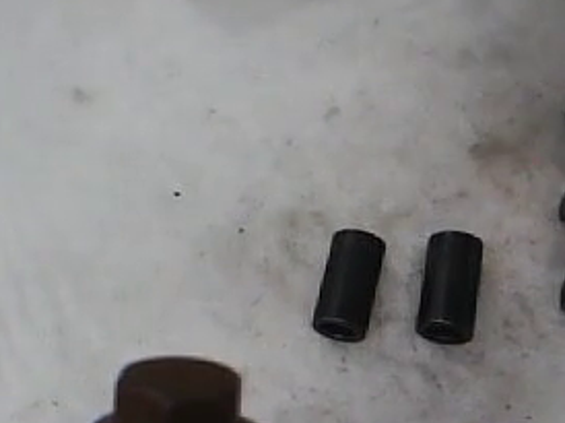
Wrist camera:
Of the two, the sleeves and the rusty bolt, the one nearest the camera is the rusty bolt.
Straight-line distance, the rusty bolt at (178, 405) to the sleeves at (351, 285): 9 inches.
